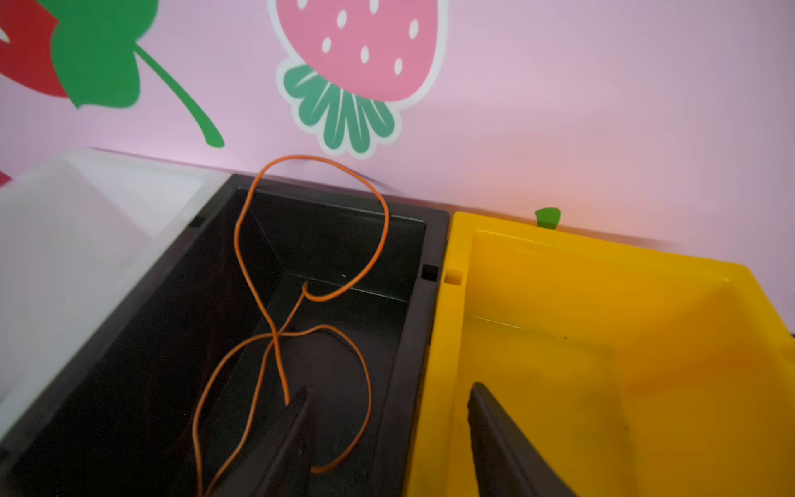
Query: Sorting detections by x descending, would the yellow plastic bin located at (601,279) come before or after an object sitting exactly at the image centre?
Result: Before.
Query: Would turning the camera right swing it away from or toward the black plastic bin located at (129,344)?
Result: Away from.
